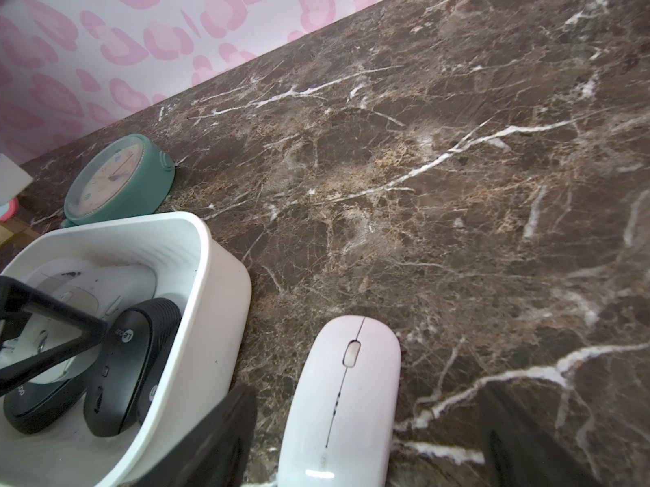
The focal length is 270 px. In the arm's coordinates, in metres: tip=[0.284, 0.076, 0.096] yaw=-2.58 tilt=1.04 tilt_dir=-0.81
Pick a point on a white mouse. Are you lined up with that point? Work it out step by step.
White mouse: pixel (336, 443)
Going straight down, the gripper lands at: (407, 409)
Gap right in the picture ≈ -0.031 m
Gap up in the picture ≈ -0.015 m
Picture right, in the arm's axes = (cos(yaw), sin(yaw)) = (cos(-2.58), sin(-2.58)) = (-0.846, -0.533)
Picture up, in the arm's axes = (-sin(yaw), cos(yaw)) = (0.533, -0.846)
Move = gap right × picture right + gap up × picture up = -0.031 × (-0.846, -0.533) + (-0.015) × (0.533, -0.846) = (0.018, 0.029) m
Goal = tip + move = (0.284, 0.076) + (0.018, 0.029) = (0.302, 0.105) m
Distance to move = √(0.018² + 0.029²) = 0.034 m
Lined up (within 0.02 m)? 0.034 ≥ 0.02, so no
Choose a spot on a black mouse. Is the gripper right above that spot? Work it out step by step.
Black mouse: pixel (144, 327)
Going straight down, the gripper lands at: (407, 409)
Gap right in the picture ≈ -0.196 m
Gap up in the picture ≈ 0.051 m
Picture right, in the arm's axes = (cos(yaw), sin(yaw)) = (cos(-2.58), sin(-2.58)) = (-0.846, -0.533)
Picture up, in the arm's axes = (-sin(yaw), cos(yaw)) = (0.533, -0.846)
Move = gap right × picture right + gap up × picture up = -0.196 × (-0.846, -0.533) + 0.051 × (0.533, -0.846) = (0.193, 0.061) m
Goal = tip + move = (0.284, 0.076) + (0.193, 0.061) = (0.477, 0.137) m
Distance to move = √(0.193² + 0.061²) = 0.202 m
Lined up (within 0.02 m)? 0.202 ≥ 0.02, so no
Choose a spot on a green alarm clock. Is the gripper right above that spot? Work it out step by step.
Green alarm clock: pixel (122, 185)
Going straight down, the gripper lands at: (407, 409)
Gap right in the picture ≈ -0.299 m
Gap up in the picture ≈ 0.206 m
Picture right, in the arm's axes = (cos(yaw), sin(yaw)) = (cos(-2.58), sin(-2.58)) = (-0.846, -0.533)
Picture up, in the arm's axes = (-sin(yaw), cos(yaw)) = (0.533, -0.846)
Move = gap right × picture right + gap up × picture up = -0.299 × (-0.846, -0.533) + 0.206 × (0.533, -0.846) = (0.363, -0.015) m
Goal = tip + move = (0.284, 0.076) + (0.363, -0.015) = (0.647, 0.061) m
Distance to move = √(0.363² + (-0.015)²) = 0.363 m
Lined up (within 0.02 m)? 0.363 ≥ 0.02, so no
